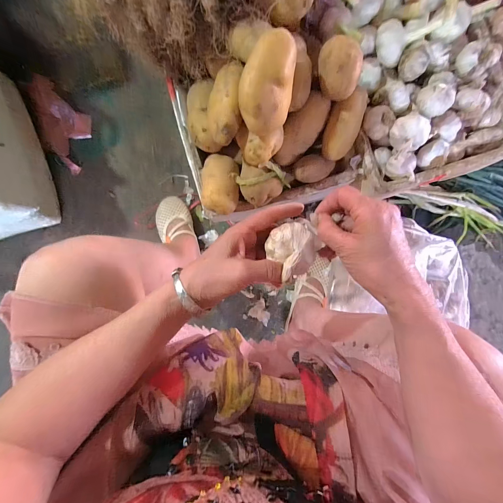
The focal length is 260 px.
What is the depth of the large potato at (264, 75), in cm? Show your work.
Edge pixels: (273, 28), (260, 135)
Physical span ≈ 15.1 cm
Span in the image = √((273 − 260)² + (135 − 28)²) = 108 px
Distance from the camera = focal length × physical span / span in the image = 260 × 15.1 / 108 = 36.4 cm
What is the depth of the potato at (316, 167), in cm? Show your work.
Edge pixels: (293, 175), (335, 162)
Physical span ≈ 8.1 cm
Span in the image = √((335 − 293)² + (175 − 162)²) = 44 px
Distance from the camera = focal length × physical span / span in the image = 260 × 8.1 / 44 = 47.9 cm
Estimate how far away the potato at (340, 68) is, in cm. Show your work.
Edge pixels: (340, 34), (340, 101)
Physical span ≈ 10.0 cm
Span in the image = 101 − 34 = 67 px
Distance from the camera = focal length × physical span / span in the image = 260 × 10.0 / 67 = 38.8 cm
